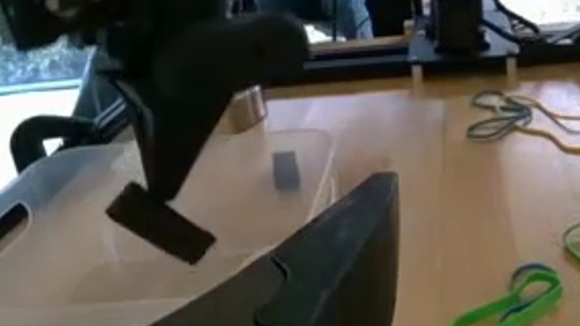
What distance separates the point at (208, 56) from the camera (cm)? Reply in plain English.
Answer:
Roughly 29.3 cm.
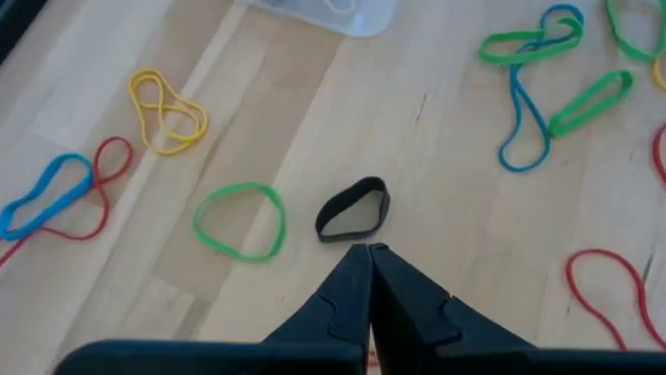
What distance separates the point at (232, 314) from the camera (cm)? Reply in plain English.
Answer:
Roughly 23.9 cm.
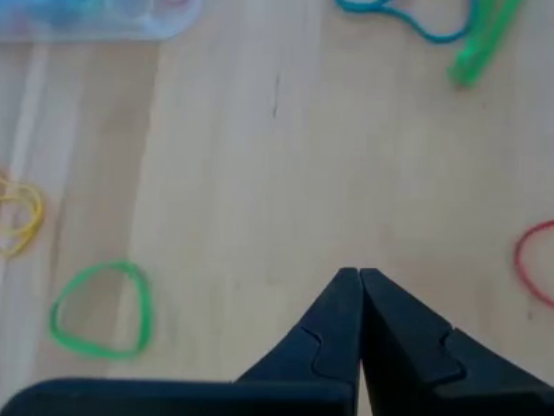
What distance separates the point at (535, 87) from the camera (cm)? Reply in plain English.
Answer:
Roughly 19.6 cm.
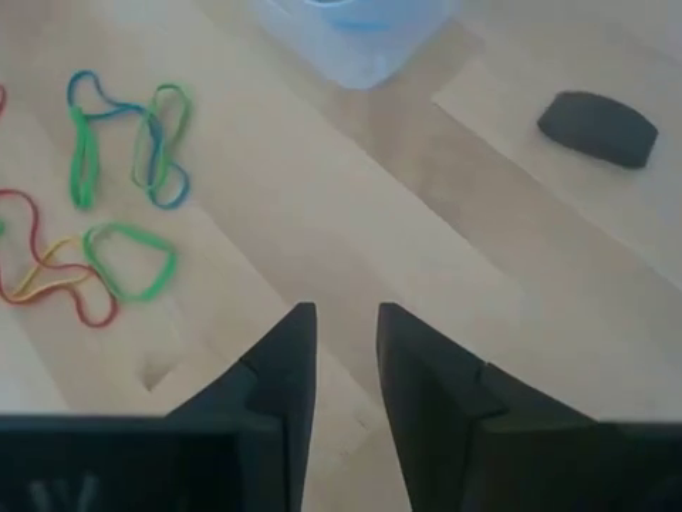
What distance separates the point at (486, 427) from the camera (cm)? Reply in plain English.
Answer:
Roughly 5.9 cm.
